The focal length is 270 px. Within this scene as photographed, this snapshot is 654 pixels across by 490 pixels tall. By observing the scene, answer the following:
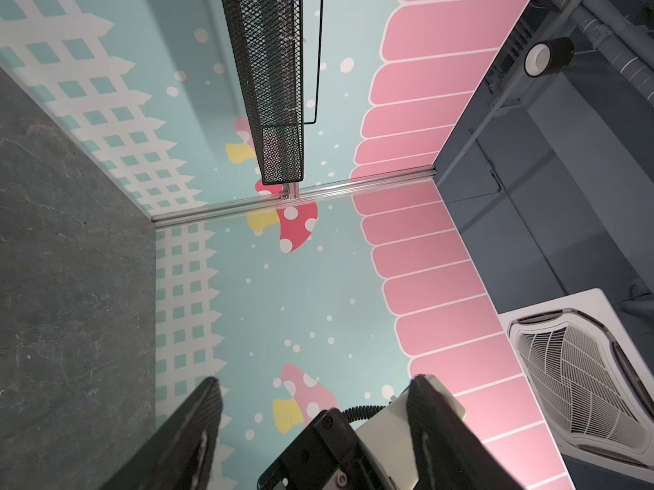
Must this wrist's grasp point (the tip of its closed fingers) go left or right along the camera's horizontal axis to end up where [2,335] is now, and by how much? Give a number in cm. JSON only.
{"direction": "left", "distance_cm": 38.0}

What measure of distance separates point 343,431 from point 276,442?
0.584 meters

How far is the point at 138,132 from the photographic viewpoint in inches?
22.01

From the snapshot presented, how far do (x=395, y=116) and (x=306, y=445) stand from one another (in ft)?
2.422

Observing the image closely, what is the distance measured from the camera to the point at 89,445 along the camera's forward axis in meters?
0.412

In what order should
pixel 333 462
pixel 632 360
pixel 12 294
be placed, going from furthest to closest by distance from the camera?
pixel 632 360, pixel 12 294, pixel 333 462

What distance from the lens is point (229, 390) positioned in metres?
0.690

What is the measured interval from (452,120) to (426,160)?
6.37 inches

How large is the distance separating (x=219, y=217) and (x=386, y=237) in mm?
540

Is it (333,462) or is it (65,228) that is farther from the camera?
(65,228)

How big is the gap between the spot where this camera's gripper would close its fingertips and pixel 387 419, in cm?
13.8

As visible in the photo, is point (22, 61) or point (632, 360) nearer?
point (22, 61)

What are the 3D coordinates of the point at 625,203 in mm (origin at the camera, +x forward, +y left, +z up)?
(1612, -1657, 218)

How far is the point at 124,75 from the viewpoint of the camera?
457 millimetres

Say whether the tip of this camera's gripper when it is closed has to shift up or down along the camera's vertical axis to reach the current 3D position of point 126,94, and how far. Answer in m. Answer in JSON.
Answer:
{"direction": "up", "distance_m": 0.313}

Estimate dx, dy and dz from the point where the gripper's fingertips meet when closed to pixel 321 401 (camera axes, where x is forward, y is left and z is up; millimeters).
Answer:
(604, 10, -319)

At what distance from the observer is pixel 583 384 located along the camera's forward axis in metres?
1.704

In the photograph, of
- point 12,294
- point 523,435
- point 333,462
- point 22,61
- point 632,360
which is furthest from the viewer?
point 632,360

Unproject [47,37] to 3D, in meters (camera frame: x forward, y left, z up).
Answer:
(0.379, 0.421, 0.292)

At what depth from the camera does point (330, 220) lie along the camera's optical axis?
2.942ft

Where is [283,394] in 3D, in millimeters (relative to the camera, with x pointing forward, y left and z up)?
(698, 113, -352)

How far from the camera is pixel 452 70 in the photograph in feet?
2.169

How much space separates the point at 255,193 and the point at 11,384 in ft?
2.137

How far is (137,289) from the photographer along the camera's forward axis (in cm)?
62.9

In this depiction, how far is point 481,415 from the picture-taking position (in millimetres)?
715

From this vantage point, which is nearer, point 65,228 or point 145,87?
point 65,228

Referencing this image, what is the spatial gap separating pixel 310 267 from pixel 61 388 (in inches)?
22.60
